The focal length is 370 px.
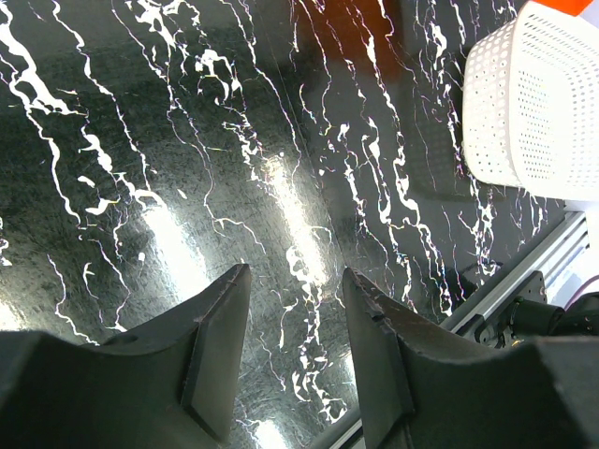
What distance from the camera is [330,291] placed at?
0.388 m

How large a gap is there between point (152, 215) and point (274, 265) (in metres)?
0.120

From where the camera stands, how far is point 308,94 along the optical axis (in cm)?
36.3

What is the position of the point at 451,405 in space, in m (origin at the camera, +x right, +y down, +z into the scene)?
(0.022, 0.026, 0.053)

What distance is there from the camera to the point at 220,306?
0.321 feet

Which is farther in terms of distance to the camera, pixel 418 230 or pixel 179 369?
pixel 418 230

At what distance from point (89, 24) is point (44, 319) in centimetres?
21.3

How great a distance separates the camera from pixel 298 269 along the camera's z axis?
0.365 meters

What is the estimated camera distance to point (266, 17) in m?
0.335

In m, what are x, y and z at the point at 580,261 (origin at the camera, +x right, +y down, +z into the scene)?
(0.561, 0.067, 0.723)

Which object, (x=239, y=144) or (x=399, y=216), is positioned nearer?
(x=239, y=144)

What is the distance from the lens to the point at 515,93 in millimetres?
410

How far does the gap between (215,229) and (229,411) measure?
21.4 centimetres

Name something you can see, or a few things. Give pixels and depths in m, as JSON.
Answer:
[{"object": "glossy table", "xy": [111, 123], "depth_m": 0.271}]

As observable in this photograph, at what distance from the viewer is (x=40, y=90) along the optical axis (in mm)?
247

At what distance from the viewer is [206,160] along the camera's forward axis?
12.21 inches

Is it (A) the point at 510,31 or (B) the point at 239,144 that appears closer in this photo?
(B) the point at 239,144

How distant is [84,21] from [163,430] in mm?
298
